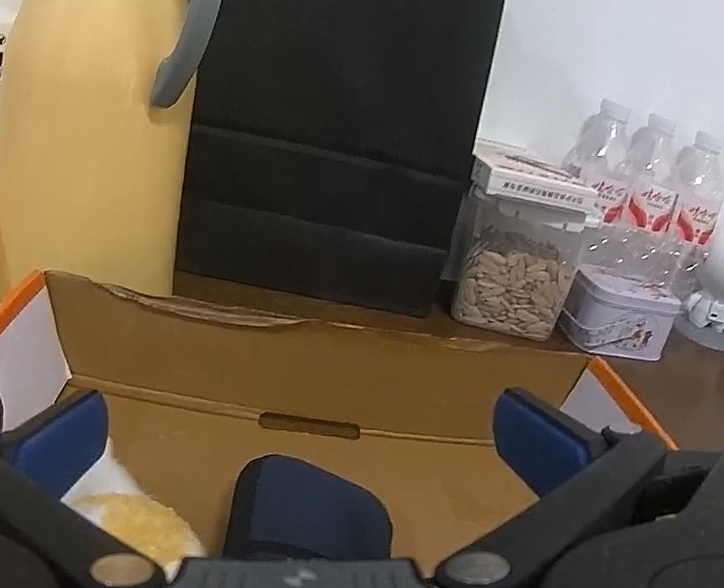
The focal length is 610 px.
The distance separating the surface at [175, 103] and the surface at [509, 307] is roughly 0.333 m.
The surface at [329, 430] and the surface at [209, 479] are 0.083 m apart.
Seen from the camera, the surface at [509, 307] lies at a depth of 0.531 m.
